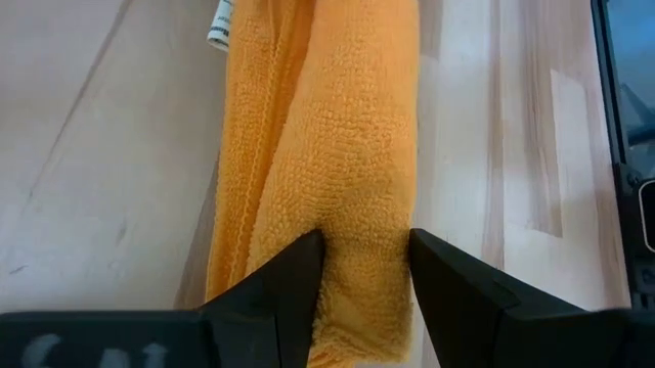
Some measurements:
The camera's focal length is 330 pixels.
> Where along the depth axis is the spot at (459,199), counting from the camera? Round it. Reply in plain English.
The range from the camera to the spot at (459,199) is 17 centimetres.
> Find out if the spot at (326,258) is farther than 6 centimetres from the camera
Yes
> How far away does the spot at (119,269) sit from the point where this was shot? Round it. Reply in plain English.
The spot at (119,269) has a depth from the camera of 11 centimetres.
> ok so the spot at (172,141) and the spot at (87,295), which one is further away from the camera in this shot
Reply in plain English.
Ranking the spot at (172,141) and the spot at (87,295) by depth, the farther comes out as the spot at (172,141).
